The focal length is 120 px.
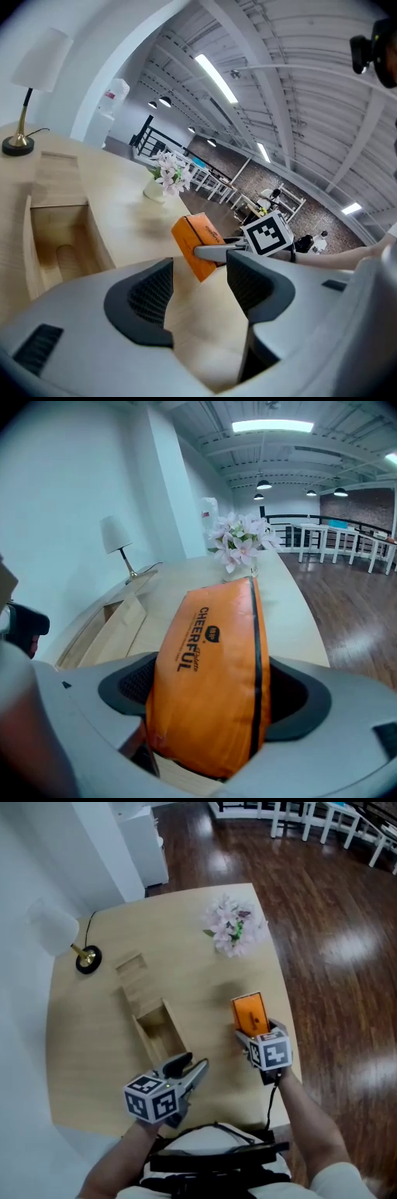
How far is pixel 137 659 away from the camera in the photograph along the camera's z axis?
0.284ft

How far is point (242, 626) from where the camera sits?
8.9cm

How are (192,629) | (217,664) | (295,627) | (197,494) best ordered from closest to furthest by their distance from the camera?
(217,664), (192,629), (295,627), (197,494)

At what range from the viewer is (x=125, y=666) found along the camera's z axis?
68mm

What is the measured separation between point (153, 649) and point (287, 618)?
0.897 ft

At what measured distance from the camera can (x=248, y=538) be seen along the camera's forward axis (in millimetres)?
233

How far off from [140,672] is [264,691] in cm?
8.3

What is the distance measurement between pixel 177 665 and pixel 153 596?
1.222ft

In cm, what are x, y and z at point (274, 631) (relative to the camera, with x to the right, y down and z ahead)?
(13.2, 5.8, 17.7)

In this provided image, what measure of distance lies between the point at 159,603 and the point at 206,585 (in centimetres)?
16.3

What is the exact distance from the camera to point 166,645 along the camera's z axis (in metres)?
0.104

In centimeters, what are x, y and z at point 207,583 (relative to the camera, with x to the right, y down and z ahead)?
(2.9, -5.3, 38.8)

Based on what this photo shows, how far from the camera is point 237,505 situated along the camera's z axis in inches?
156.40

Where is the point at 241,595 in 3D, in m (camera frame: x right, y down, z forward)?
(0.042, -0.003, 0.110)

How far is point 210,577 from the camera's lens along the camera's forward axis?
1.365 feet

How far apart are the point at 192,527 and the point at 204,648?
139.4cm

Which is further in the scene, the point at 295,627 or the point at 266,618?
the point at 266,618

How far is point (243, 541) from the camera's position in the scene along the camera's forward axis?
0.238m

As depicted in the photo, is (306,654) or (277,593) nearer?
(306,654)

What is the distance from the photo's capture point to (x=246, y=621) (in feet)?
0.297

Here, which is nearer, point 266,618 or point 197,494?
point 266,618

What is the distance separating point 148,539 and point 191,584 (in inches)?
35.07

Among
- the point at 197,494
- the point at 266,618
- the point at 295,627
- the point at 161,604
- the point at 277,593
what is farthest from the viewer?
the point at 197,494
